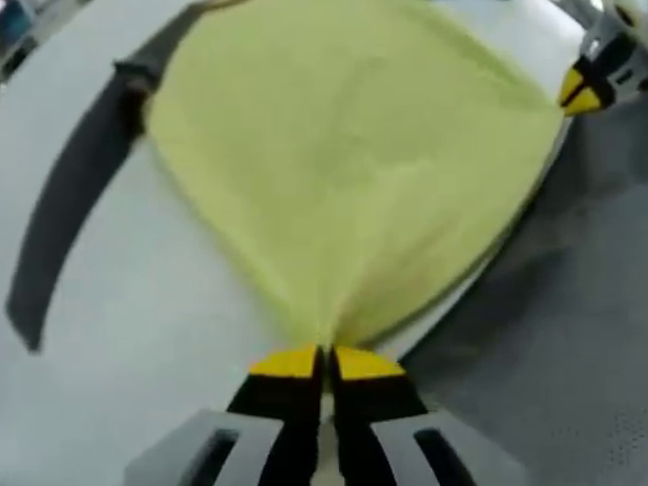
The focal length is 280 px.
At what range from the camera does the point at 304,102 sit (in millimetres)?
188

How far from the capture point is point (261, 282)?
15.5 cm

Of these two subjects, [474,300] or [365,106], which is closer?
[474,300]

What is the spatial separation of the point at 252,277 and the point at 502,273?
0.163 meters

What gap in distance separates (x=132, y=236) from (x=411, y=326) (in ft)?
0.640

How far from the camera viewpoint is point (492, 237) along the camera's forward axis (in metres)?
0.156

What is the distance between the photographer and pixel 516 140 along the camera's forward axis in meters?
0.177

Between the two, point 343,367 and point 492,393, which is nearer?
point 343,367

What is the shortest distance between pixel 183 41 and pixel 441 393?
40.1 cm

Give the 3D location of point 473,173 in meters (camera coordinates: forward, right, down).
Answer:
(0.167, 0.103, -0.046)

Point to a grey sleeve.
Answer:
(64, 211)

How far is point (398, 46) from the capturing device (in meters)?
0.209

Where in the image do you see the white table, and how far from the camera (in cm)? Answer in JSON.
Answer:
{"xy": [156, 316], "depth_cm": 15.2}

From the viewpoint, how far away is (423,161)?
0.171 metres

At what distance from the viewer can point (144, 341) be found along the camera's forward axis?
0.148m

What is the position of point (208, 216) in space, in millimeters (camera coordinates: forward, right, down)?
(167, -73, -16)

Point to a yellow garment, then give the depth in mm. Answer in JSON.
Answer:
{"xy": [354, 132], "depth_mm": 178}

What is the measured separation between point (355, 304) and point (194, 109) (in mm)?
191

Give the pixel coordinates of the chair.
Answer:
(601, 316)

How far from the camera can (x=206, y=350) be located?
0.147m

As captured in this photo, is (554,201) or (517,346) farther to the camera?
(554,201)
